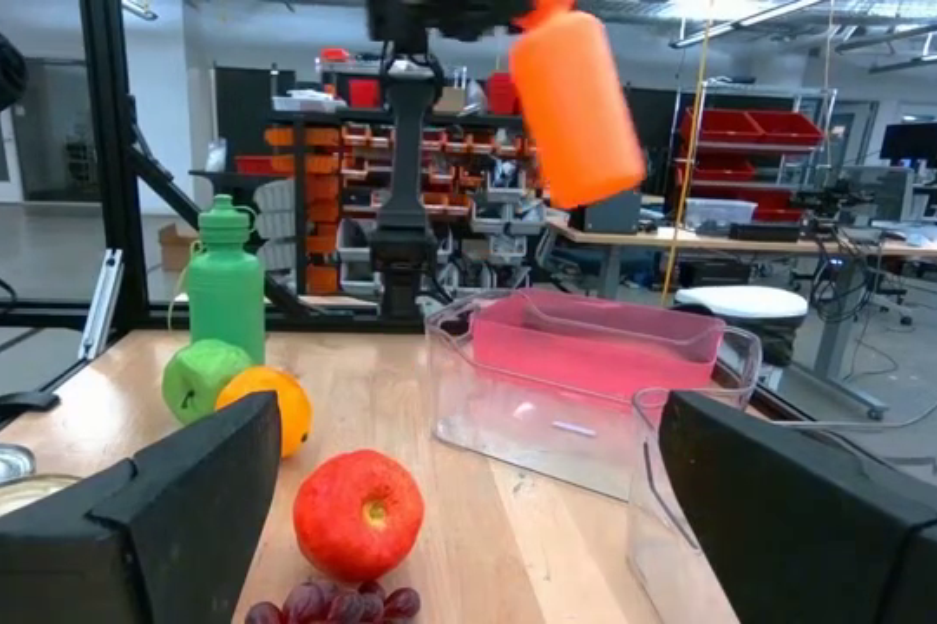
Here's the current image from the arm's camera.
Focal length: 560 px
1. Rotating the picture 90 degrees counterclockwise, which would sit farther right, the green bottle at column 224, row 279 or the red apple?
The red apple.
2. Of the green bottle at column 224, row 279 and the red apple, is the green bottle at column 224, row 279 the one that isn't nearer the camera?
Yes.
